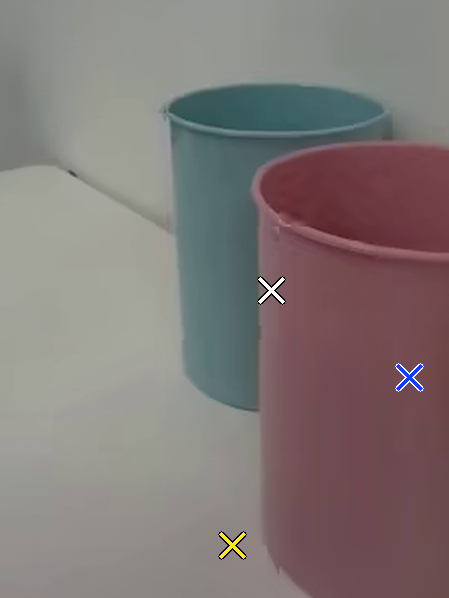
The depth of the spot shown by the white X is 13.3 inches.
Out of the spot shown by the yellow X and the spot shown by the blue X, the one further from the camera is the spot shown by the yellow X.
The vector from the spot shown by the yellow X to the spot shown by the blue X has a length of 7.3 inches.
